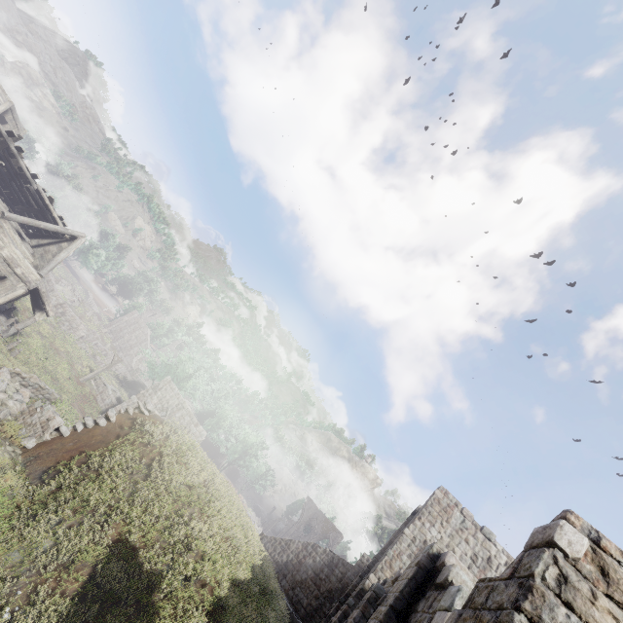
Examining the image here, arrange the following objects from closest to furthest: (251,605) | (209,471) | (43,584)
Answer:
(43,584) < (251,605) < (209,471)

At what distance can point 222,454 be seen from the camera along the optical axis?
55.3 metres

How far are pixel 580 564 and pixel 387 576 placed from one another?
1537 cm

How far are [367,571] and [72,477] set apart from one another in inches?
705

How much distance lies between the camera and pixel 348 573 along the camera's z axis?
22.9 m

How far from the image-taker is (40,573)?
561 cm

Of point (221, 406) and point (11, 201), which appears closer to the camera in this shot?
point (11, 201)

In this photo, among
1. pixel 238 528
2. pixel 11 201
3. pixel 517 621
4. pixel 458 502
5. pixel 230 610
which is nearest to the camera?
pixel 517 621

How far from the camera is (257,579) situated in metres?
7.93

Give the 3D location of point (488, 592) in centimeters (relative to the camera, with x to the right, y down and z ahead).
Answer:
(186, 296, 329)

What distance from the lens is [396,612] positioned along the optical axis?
645 cm

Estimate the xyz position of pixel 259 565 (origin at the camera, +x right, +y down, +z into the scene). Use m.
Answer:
(-1.41, 6.84, 8.41)

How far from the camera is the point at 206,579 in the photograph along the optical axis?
673 cm

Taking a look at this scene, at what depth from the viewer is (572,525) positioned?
3.05 m

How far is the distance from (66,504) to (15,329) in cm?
1740

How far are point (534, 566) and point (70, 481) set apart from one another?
926cm

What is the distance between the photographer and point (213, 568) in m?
7.06

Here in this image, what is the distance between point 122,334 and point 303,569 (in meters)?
48.1

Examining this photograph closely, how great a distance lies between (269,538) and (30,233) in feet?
105

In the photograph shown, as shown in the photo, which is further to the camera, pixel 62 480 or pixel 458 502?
pixel 458 502

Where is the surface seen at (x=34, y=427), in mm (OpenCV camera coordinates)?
(-7821, 3285, 8797)

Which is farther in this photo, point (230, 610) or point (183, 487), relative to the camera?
point (183, 487)

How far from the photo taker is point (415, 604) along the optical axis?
21.3 ft
